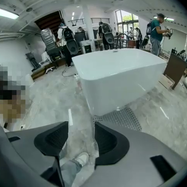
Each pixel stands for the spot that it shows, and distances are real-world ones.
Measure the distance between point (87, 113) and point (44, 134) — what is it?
2.567 feet

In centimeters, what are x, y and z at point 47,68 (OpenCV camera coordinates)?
(-216.9, -124.3, 214.6)

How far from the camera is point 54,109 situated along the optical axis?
847 mm

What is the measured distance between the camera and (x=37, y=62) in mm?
2517

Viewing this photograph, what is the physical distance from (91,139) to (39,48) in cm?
516.8

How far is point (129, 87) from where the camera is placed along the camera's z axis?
20.96 inches

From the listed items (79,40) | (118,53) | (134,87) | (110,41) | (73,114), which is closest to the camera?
(134,87)

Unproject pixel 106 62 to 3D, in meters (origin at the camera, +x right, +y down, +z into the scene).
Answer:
(0.242, -0.532, 0.949)

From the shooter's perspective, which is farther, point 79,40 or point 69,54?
point 79,40

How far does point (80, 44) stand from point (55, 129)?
2.913 m

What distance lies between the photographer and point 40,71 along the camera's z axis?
2.100 meters

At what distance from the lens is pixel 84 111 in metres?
0.802

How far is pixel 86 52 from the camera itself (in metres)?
2.155

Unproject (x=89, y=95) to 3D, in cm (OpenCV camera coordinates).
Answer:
(-3.0, 1.3, 44.0)

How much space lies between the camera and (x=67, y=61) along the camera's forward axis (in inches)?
74.33

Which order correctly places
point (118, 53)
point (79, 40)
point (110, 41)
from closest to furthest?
point (118, 53) < point (110, 41) < point (79, 40)

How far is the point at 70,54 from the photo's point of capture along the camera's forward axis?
1.765m

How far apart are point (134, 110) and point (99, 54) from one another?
3.220 feet

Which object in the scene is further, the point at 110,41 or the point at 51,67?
the point at 51,67

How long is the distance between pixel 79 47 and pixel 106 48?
50.99 inches

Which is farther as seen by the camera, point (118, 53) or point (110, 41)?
point (110, 41)

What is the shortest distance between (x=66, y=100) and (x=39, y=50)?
443.7 centimetres

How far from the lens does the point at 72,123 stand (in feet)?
2.266
